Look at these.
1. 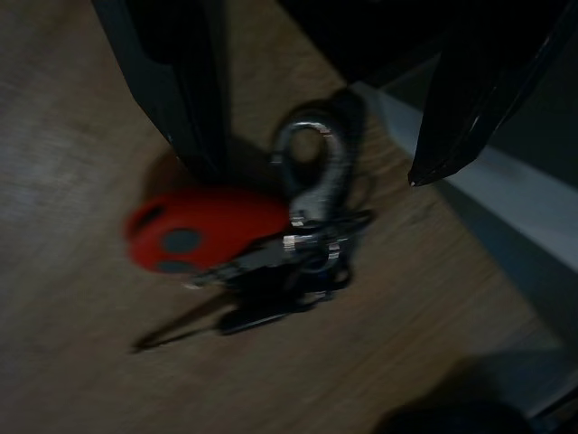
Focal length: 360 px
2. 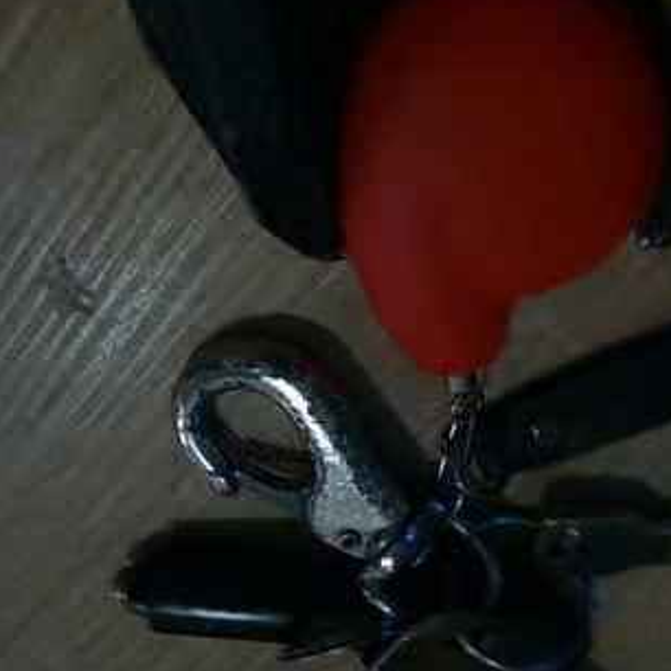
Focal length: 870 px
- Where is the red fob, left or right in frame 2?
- Right
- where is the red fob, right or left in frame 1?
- Left
